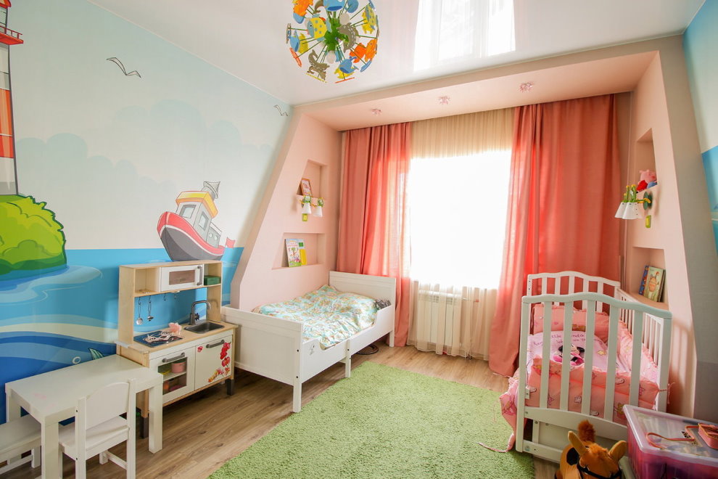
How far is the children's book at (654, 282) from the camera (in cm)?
264.5
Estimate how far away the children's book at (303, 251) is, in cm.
426.2
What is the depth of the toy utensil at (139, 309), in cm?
263.9
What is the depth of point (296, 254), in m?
4.098
